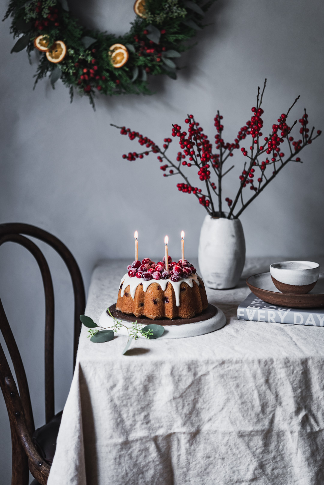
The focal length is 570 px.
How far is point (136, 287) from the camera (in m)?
1.38
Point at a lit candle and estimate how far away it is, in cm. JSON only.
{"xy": [166, 252], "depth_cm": 141.8}
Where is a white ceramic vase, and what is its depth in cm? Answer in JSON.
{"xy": [221, 251], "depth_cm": 173.1}
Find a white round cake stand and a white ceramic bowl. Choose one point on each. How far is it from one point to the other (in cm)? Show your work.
White round cake stand: pixel (175, 328), depth ≈ 133.8 cm
White ceramic bowl: pixel (295, 272), depth ≈ 143.8 cm
Gap across the image ≈ 33.1 cm
Depth gap = 143.8 - 133.8 = 10.0 cm
Total distance = √(gap across the image² + depth gap²) = √(33.1² + 10.0²) = 34.6 cm
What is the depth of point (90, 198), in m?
2.17
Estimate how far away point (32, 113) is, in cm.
208.6
